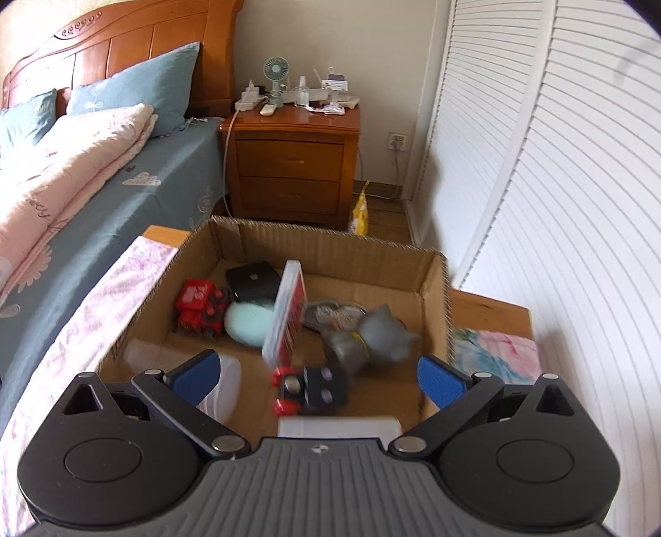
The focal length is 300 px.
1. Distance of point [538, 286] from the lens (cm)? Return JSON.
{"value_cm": 42.7}
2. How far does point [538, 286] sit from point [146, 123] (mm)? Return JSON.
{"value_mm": 1165}
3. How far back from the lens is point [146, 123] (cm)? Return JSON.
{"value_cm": 81.4}
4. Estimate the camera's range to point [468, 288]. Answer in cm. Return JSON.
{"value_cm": 72.1}
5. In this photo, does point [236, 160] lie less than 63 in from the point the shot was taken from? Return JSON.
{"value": true}
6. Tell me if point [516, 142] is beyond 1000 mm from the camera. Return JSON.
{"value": false}
